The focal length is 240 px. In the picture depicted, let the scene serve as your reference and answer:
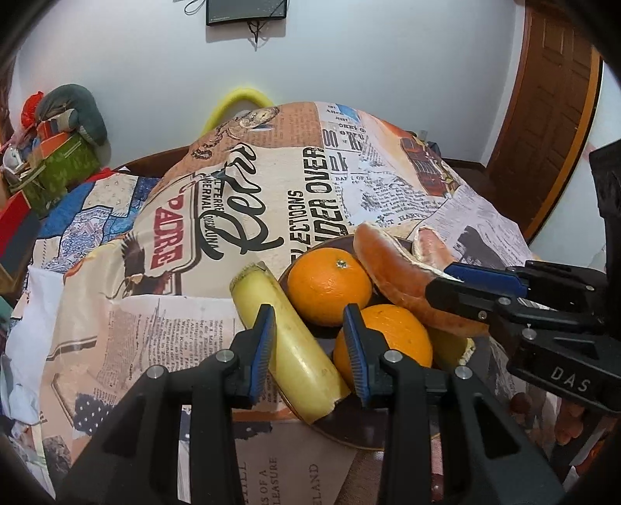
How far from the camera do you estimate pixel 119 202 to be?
562 mm

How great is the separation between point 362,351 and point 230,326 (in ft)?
0.397

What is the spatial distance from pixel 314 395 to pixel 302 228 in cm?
18.7

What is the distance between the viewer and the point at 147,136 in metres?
1.048

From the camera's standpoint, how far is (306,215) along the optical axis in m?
0.298

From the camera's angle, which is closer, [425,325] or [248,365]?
[248,365]

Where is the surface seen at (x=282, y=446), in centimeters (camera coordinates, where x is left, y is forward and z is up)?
(1.9, 11.6, -12.7)

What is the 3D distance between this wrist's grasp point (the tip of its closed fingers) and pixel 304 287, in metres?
0.031

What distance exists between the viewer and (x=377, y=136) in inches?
19.38

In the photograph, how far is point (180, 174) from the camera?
0.428m

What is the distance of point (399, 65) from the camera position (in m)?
1.075

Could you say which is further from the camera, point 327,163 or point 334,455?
point 327,163

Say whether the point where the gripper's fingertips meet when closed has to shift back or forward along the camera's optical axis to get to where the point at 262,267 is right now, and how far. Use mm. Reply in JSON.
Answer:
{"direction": "forward", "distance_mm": 26}

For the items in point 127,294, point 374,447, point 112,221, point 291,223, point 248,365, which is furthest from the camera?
point 112,221

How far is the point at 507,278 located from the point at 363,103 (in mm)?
1505

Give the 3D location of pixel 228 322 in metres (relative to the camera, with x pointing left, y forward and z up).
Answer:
(0.065, 0.172, -0.055)

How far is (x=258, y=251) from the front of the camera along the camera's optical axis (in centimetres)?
24.1

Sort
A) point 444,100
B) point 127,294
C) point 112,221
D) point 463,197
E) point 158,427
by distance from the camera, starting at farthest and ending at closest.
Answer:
point 444,100, point 112,221, point 463,197, point 127,294, point 158,427

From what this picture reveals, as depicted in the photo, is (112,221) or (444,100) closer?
(112,221)

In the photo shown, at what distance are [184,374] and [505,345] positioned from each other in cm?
12.3

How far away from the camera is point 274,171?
38.2 centimetres

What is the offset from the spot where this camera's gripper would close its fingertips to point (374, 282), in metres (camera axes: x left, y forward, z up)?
(-0.046, 0.037, 0.012)

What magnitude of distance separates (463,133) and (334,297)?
2.138 m

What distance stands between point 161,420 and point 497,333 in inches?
4.94

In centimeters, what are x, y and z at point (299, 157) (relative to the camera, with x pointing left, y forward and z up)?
(2.1, 40.7, 16.9)

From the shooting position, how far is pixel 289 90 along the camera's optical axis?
1120 millimetres

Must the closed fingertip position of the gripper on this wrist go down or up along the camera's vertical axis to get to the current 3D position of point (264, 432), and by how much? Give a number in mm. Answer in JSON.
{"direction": "down", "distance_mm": 84}
